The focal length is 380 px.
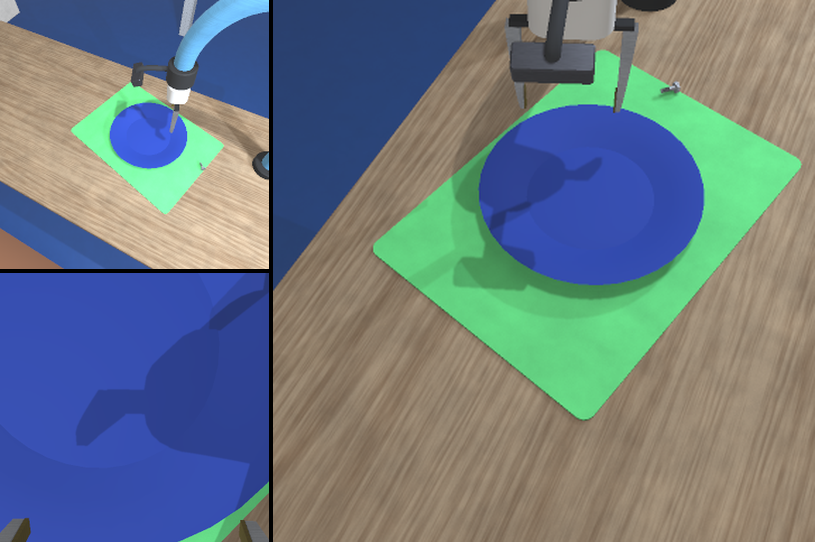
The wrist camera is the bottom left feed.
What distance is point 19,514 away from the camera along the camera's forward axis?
0.247 metres

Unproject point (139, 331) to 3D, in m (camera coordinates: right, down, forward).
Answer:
(0.003, -0.043, 0.219)

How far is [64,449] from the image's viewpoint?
0.245m

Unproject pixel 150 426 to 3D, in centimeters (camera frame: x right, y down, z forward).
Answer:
(1.0, 1.2, 23.6)

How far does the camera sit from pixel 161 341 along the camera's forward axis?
0.720 ft

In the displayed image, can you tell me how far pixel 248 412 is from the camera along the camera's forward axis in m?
0.220

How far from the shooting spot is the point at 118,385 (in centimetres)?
22.9

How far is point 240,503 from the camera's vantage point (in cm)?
22.8

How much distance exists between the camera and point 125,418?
0.772ft

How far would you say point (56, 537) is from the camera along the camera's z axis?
0.812 ft

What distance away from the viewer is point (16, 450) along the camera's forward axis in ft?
0.805
